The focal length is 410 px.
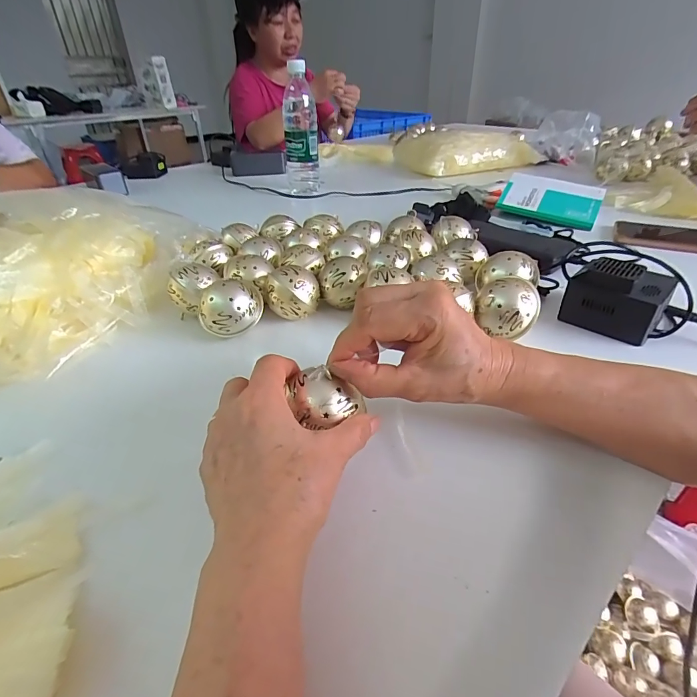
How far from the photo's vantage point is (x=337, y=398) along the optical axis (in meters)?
0.253

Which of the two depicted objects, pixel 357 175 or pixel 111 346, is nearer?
pixel 111 346

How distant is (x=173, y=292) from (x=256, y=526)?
0.304 meters

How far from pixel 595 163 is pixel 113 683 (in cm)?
120.3

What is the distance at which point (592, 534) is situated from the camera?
0.753 feet

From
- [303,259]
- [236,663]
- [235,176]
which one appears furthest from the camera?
[235,176]

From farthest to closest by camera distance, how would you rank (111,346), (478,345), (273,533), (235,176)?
(235,176)
(111,346)
(478,345)
(273,533)

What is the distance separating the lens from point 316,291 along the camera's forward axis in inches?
15.95

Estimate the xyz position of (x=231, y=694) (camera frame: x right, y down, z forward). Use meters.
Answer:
(-0.036, 0.108, 0.126)

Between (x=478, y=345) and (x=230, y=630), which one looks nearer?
(x=230, y=630)

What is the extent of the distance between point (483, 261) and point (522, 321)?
4.62 inches

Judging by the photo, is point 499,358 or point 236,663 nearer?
point 236,663

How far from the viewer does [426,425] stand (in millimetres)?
293

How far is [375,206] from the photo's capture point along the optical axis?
85.9 cm

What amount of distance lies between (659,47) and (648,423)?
0.953m

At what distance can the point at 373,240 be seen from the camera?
519mm

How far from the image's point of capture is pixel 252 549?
0.532 feet

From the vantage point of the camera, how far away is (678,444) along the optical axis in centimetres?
24.2

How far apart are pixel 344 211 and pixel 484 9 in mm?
409

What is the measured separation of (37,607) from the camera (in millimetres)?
186

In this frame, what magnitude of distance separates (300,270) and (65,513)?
266 millimetres

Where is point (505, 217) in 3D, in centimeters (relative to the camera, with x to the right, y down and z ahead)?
(25.9, -21.7, 67.2)

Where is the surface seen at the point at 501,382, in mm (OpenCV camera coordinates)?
(96, 22, 256)
